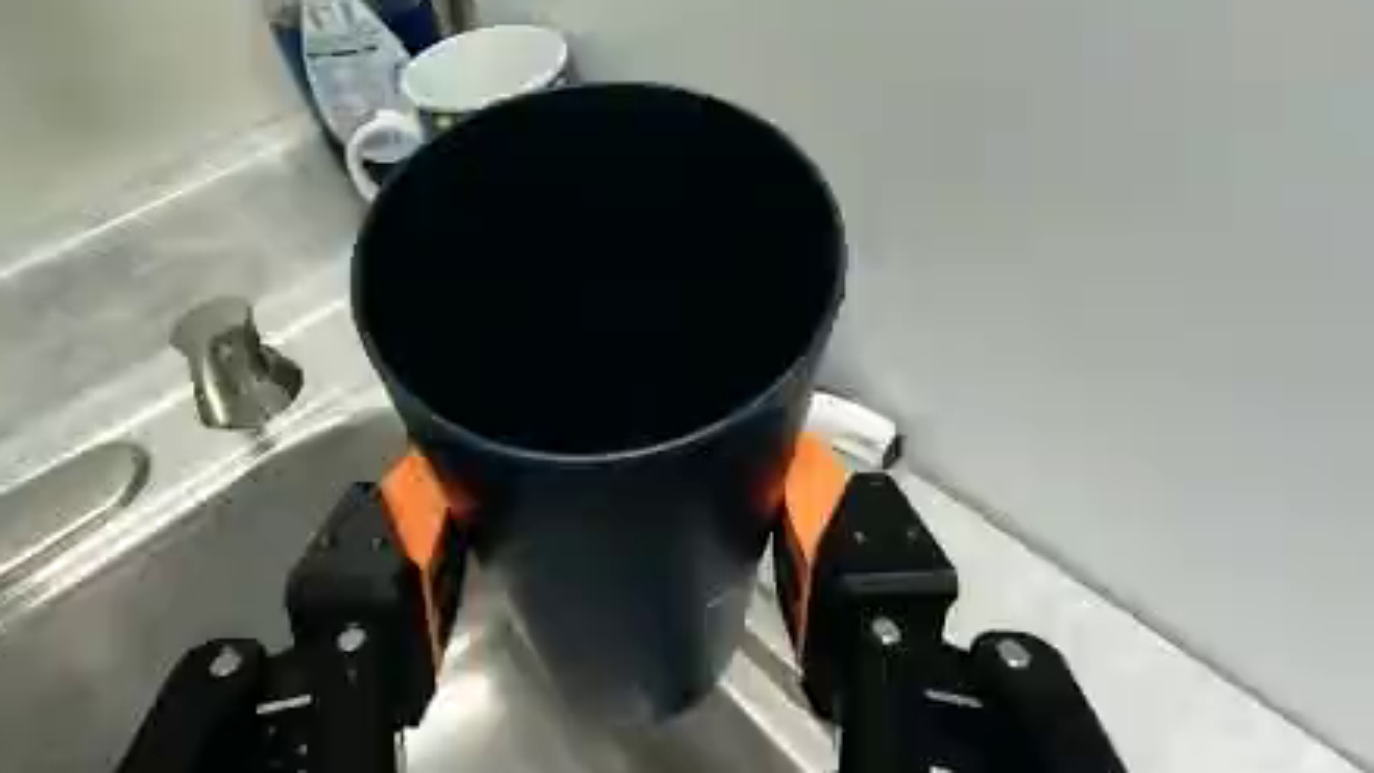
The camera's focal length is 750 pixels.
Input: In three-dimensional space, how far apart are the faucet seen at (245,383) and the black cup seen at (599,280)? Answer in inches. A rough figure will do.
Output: I get 12 inches.
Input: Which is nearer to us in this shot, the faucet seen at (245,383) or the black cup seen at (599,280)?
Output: The black cup, it seems.
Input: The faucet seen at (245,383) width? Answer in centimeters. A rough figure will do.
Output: I'd estimate 4 centimeters.
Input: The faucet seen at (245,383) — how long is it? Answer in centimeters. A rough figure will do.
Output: My estimate is 7 centimeters.
